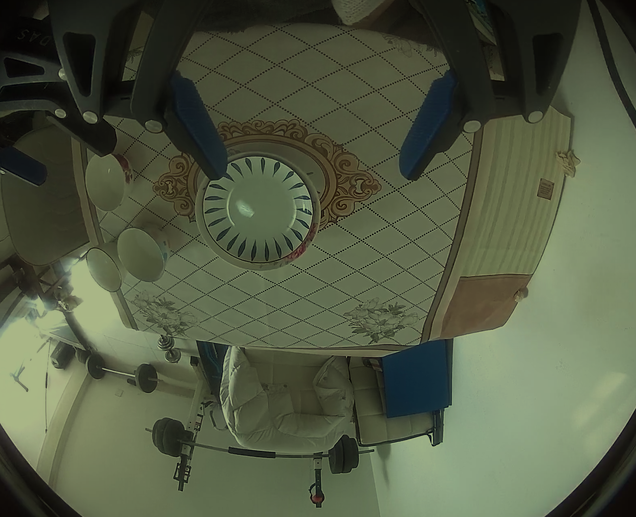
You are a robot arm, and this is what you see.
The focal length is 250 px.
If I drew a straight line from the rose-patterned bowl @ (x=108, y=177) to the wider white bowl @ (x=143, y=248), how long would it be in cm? Going straight from the rose-patterned bowl @ (x=108, y=177) to the wider white bowl @ (x=143, y=248) covers 16.8 cm.
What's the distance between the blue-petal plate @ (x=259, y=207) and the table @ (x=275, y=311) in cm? A straight line from the blue-petal plate @ (x=259, y=207) to the table @ (x=275, y=311) would be 23.9 cm long.
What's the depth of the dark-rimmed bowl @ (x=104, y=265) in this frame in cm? The camera's distance to the dark-rimmed bowl @ (x=104, y=265) comes out to 41.7 cm.
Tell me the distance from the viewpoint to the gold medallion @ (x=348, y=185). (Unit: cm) The picture puts the gold medallion @ (x=348, y=185) at a depth of 39.5 cm.
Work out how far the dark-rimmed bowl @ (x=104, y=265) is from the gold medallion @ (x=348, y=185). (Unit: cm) The gold medallion @ (x=348, y=185) lies at a distance from the dark-rimmed bowl @ (x=104, y=265) of about 56.5 cm.
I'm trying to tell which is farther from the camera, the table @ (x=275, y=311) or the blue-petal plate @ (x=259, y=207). When the table @ (x=275, y=311) and the blue-petal plate @ (x=259, y=207) are compared by camera distance, the farther is the table.
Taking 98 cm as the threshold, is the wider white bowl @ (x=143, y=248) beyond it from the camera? No.
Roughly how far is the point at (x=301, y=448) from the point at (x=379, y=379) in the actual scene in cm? The point at (x=379, y=379) lies at a distance from the point at (x=301, y=448) of about 49.6 cm.
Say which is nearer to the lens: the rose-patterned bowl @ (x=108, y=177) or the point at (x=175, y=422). Of the two, the rose-patterned bowl @ (x=108, y=177) and the point at (x=175, y=422), the one nearest the camera is the rose-patterned bowl @ (x=108, y=177).
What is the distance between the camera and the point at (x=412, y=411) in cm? Seen from the camera, the point at (x=412, y=411) lies at a depth of 87.7 cm.
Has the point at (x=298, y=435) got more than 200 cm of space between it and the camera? No.
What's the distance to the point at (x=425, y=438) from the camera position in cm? The point at (x=425, y=438) is at a depth of 94.7 cm.
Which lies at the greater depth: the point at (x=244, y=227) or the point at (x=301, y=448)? Comparing the point at (x=301, y=448) and the point at (x=244, y=227), the more distant object is the point at (x=301, y=448).
